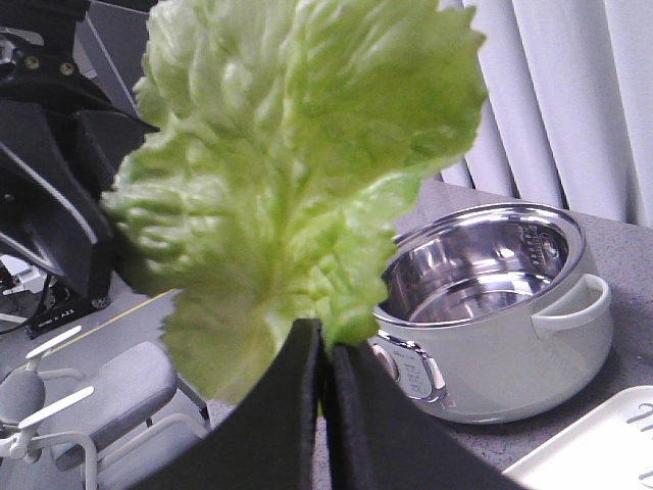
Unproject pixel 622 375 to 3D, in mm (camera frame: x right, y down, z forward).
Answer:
(289, 143, 498)

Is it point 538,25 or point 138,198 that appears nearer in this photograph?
point 138,198

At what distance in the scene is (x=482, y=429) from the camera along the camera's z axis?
0.50 metres

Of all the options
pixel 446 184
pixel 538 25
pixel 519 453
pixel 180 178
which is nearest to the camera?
pixel 180 178

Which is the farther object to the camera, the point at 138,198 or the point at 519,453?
the point at 519,453

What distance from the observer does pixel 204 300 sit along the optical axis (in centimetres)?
14.6

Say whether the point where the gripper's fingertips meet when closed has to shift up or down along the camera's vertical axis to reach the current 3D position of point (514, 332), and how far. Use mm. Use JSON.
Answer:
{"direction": "down", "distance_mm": 58}

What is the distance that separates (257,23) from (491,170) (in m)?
0.93

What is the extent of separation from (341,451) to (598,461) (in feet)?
1.43

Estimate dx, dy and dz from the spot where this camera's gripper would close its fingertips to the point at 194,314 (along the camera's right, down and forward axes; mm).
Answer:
(-38, -5, 27)

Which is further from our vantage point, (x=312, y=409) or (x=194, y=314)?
(x=194, y=314)

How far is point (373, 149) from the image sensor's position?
117 mm

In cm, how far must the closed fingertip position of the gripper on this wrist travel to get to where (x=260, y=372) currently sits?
2.8

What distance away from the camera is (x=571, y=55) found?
0.69 m

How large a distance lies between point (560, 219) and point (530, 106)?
33.6 centimetres

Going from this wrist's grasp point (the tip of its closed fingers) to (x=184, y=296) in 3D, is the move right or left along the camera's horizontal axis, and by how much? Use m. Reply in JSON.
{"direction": "left", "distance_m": 0.042}

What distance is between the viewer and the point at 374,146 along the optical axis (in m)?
0.12

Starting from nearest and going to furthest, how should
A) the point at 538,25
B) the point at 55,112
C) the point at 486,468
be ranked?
the point at 486,468 < the point at 55,112 < the point at 538,25

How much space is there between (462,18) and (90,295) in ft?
0.41

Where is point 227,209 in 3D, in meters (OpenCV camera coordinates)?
(-0.027, -0.005, 0.137)

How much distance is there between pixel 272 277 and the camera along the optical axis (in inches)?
5.35

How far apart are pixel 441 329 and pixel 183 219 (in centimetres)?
34.9

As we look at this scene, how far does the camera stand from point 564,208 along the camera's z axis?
2.775 feet

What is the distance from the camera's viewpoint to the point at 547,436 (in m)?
0.47

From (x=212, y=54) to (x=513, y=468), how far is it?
0.44 meters

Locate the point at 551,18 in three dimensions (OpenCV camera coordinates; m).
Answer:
(0.303, -0.284, 0.689)

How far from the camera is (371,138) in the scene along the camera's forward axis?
0.382ft
